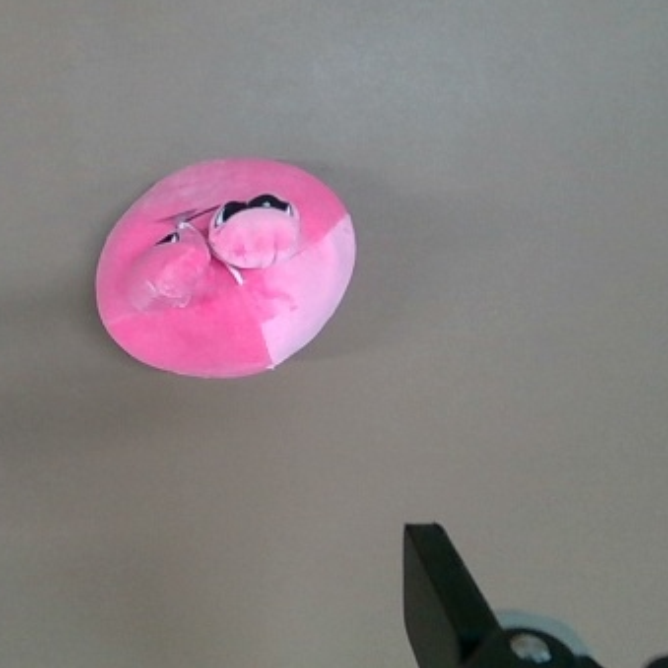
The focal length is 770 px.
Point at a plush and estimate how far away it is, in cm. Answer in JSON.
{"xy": [223, 270], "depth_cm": 46.7}
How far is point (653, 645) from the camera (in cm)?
66.2
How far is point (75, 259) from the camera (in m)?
0.628
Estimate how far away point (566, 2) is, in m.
0.593
